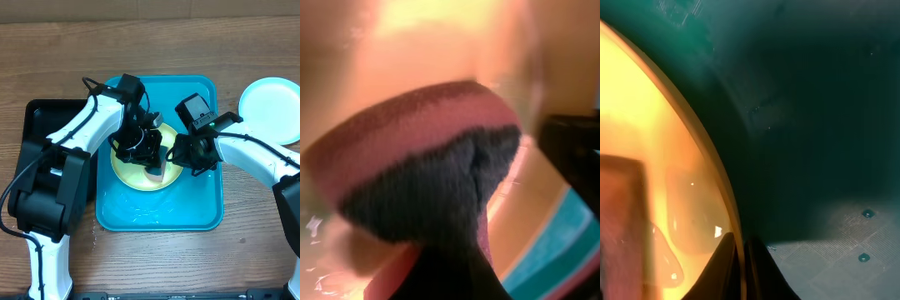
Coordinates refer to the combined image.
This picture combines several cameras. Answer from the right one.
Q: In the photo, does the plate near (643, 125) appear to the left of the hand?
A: yes
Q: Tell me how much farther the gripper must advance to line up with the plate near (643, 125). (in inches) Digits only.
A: 0.6
